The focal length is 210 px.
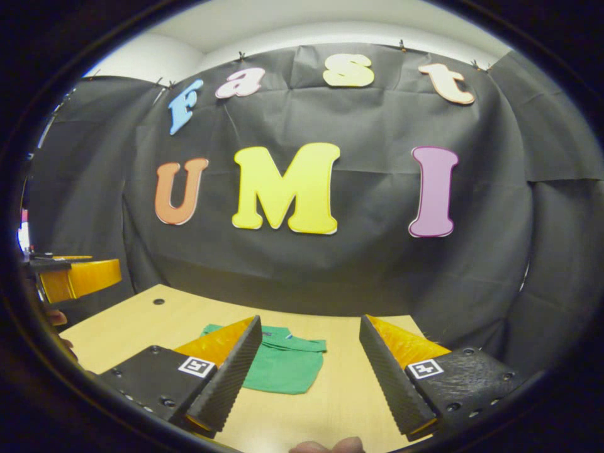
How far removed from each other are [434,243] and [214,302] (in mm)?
820

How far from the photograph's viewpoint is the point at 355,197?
56.0cm

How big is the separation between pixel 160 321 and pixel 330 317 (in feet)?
2.015

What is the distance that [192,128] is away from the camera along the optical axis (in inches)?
26.84

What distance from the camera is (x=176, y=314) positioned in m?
0.551

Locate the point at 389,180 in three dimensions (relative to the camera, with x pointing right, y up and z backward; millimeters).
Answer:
(251, 154, -531)

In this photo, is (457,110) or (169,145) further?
(169,145)

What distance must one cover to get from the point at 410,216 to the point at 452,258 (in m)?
0.227

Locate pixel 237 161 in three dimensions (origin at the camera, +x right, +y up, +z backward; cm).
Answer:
(-22.4, 25.4, -63.7)

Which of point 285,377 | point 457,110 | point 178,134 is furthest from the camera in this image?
point 178,134

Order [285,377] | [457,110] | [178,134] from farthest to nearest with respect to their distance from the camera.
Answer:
1. [178,134]
2. [457,110]
3. [285,377]

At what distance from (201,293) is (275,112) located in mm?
843

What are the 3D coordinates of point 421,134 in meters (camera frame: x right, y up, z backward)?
(0.382, 0.343, -0.503)

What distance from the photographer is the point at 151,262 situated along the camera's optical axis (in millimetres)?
739

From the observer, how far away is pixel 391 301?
1.984 ft

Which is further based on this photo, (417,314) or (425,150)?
(417,314)

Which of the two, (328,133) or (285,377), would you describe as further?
(328,133)

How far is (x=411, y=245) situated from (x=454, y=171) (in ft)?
1.003

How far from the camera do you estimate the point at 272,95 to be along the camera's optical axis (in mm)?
618

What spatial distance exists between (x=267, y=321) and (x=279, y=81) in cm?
103.7

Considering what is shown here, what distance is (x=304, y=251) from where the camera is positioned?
0.604m

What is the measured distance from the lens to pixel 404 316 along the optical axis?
2.005ft

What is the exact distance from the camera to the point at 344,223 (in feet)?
1.884
